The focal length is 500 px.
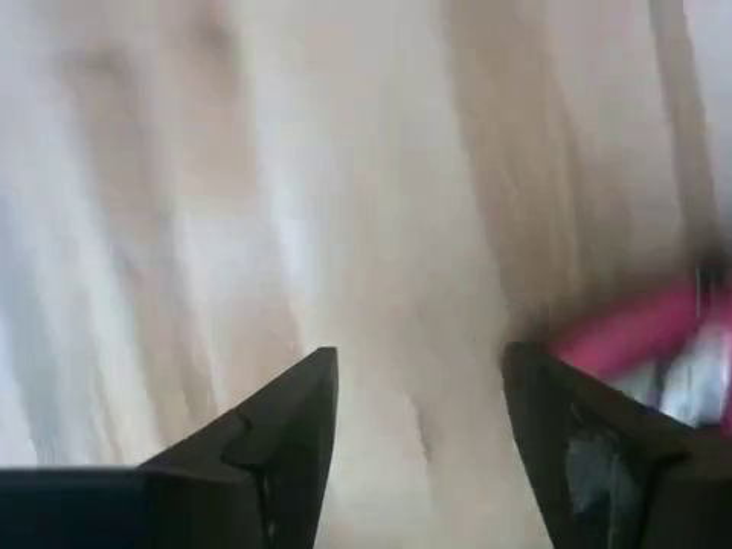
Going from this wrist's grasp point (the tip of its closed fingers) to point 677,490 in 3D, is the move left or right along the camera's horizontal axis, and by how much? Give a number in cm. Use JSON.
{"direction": "right", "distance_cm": 2.1}

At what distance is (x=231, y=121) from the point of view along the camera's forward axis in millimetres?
223

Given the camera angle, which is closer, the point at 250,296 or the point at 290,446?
the point at 290,446

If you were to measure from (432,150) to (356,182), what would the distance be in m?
0.037

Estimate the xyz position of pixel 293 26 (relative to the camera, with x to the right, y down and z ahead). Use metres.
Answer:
(-0.032, -0.110, 0.221)

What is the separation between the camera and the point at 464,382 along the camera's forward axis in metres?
0.223

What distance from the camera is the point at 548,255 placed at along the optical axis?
0.722 ft

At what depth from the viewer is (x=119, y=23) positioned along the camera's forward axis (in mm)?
223

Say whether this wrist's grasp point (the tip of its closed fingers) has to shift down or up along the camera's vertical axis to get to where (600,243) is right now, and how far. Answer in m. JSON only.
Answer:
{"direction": "up", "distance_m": 0.034}

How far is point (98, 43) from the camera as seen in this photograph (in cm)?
22.3

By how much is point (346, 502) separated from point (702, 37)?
0.265m

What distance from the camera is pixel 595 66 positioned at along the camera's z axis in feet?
0.711

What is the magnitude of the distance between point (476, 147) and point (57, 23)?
0.195 meters

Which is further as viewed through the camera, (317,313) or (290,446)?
(317,313)

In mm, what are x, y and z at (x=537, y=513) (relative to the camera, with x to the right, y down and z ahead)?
(80, 111, 224)

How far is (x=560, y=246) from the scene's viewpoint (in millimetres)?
220

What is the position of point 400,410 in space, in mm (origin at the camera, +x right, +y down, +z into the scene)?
(16, 62, 225)

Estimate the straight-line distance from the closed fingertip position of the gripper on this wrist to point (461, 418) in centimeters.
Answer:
12.7

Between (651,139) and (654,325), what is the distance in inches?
3.70

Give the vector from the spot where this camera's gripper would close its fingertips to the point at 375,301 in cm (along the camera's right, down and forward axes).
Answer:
(-0.9, -0.8, 11.4)

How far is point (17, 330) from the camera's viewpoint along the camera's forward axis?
228 millimetres

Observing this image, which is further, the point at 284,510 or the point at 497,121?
the point at 497,121

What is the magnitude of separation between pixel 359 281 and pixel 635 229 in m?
0.127

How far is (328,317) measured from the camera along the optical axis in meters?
0.224

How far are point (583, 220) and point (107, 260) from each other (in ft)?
0.707
